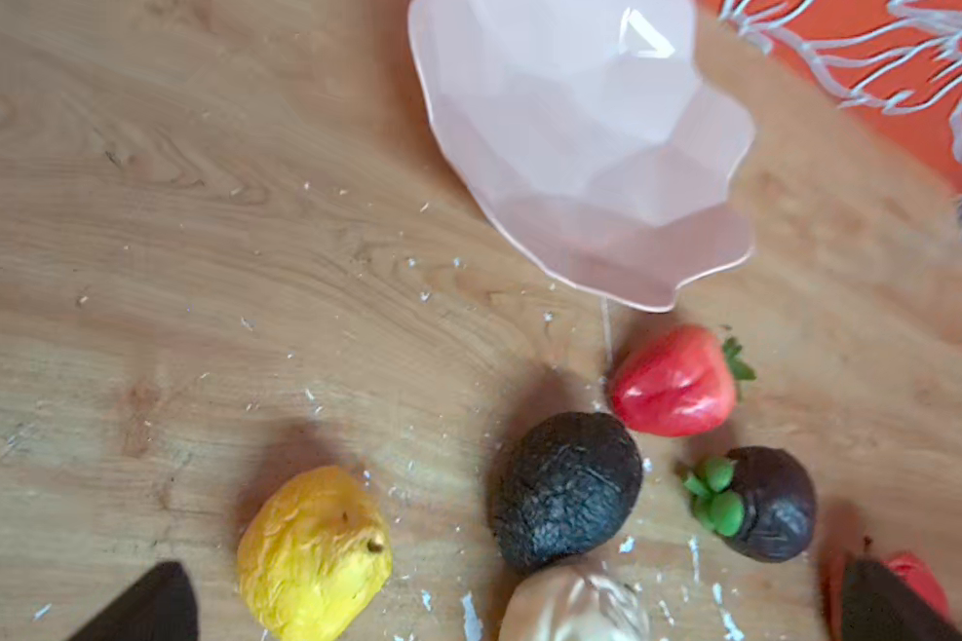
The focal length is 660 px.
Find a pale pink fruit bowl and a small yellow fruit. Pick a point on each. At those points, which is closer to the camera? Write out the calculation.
Pale pink fruit bowl: pixel (592, 141), depth ≈ 44.4 cm
Small yellow fruit: pixel (313, 547), depth ≈ 22.8 cm
Compare the depths: 22.8 < 44.4
Answer: small yellow fruit
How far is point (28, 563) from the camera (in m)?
0.220
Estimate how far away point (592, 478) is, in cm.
29.9
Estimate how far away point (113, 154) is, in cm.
27.9
